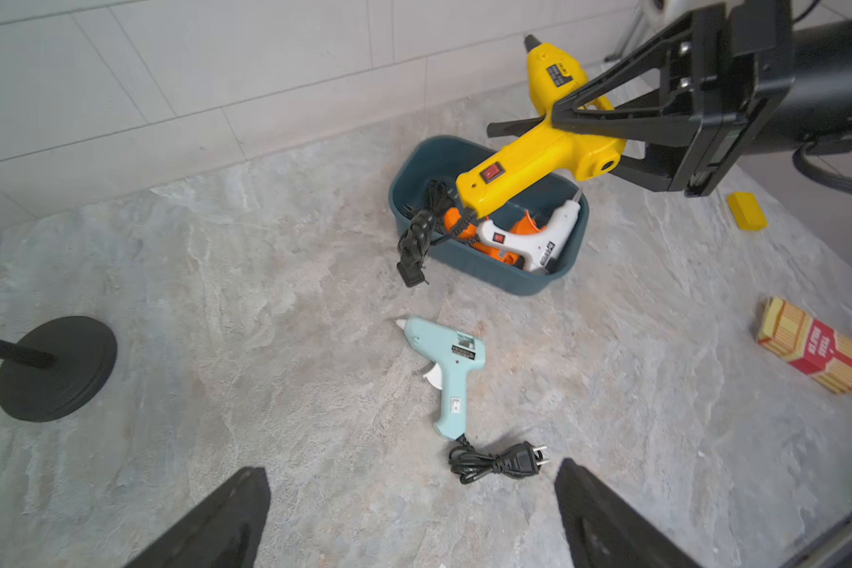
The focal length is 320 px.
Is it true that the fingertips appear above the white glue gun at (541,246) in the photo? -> No.
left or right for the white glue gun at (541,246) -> Right.
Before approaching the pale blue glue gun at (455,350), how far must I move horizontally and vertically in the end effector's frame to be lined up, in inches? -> It's 1.8 inches right and 5.2 inches down.
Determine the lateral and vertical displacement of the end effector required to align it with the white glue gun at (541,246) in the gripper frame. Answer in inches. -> The gripper should go 6.3 inches right and 1.9 inches down.
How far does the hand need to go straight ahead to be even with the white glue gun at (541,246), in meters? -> Something like 0.327 meters.
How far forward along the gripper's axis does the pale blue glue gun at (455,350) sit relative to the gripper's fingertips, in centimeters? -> That'd be 23.6 centimeters.
